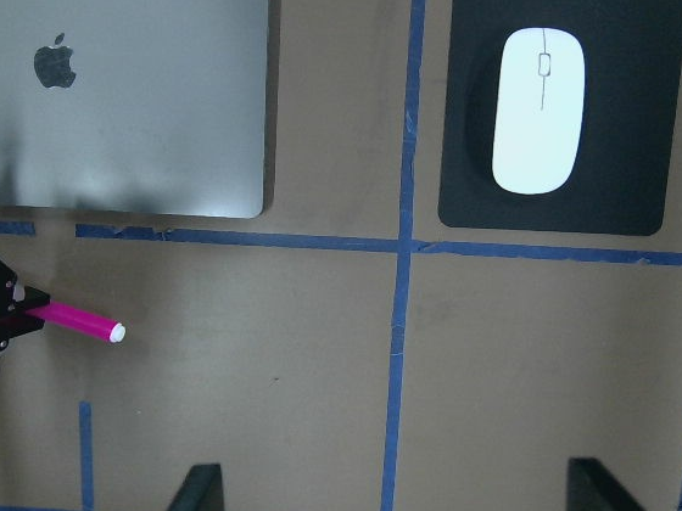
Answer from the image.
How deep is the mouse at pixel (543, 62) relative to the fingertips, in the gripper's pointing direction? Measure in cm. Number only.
23.9

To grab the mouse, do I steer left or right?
right

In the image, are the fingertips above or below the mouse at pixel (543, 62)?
below

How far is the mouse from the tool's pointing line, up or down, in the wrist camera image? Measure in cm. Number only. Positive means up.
+17.8

